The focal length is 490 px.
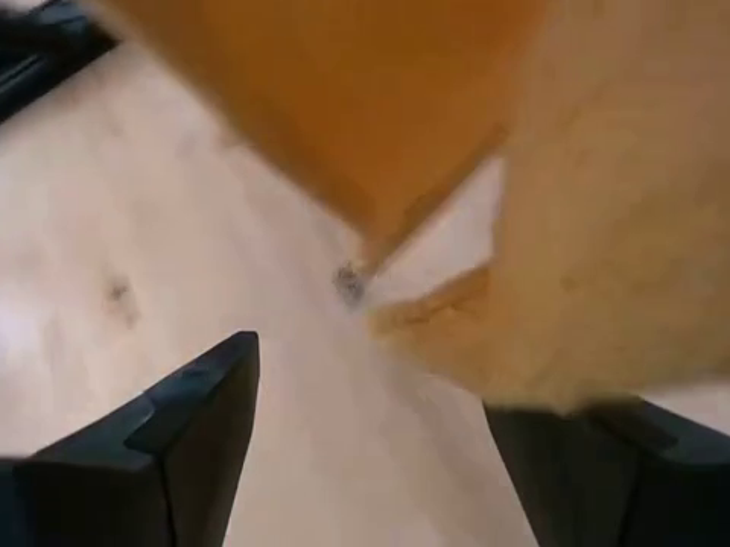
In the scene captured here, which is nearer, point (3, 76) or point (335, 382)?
point (335, 382)

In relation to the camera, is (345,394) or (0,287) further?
(0,287)

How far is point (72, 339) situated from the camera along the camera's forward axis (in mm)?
280

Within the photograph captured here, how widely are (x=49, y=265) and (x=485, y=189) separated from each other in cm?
27.6

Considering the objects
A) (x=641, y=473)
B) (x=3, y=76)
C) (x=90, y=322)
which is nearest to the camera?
(x=641, y=473)

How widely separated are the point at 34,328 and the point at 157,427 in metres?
0.29

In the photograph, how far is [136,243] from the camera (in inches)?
11.70

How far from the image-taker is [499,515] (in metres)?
0.20

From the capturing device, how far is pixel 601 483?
0.231ft

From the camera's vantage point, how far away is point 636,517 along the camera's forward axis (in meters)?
0.06

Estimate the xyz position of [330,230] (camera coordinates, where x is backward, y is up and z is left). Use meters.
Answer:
(-0.271, 0.024, 0.019)

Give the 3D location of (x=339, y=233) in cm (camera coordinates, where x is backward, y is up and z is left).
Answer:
(-26.9, 2.2, 1.4)

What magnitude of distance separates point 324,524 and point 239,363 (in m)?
0.16

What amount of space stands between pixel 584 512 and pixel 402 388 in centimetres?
15.9

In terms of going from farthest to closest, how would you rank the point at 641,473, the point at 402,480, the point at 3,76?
the point at 3,76 → the point at 402,480 → the point at 641,473

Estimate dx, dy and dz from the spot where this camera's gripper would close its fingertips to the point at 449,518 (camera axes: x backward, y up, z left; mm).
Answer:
(-96, -83, -32)

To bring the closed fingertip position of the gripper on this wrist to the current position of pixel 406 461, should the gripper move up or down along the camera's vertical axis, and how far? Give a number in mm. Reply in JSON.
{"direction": "down", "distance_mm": 64}

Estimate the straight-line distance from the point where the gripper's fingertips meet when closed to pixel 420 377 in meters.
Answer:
0.13

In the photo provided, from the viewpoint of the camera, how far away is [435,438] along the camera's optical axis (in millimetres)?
219

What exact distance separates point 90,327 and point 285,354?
0.417 ft

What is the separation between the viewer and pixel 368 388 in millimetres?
234

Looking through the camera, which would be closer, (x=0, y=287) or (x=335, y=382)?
(x=335, y=382)

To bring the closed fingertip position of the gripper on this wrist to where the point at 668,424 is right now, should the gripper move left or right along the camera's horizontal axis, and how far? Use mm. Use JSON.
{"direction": "right", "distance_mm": 38}

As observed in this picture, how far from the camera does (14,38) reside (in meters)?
0.33

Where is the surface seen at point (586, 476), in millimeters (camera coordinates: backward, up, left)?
(-74, -30, -32)

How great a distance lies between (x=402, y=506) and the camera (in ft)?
0.69

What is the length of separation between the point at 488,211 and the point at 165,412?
0.716ft
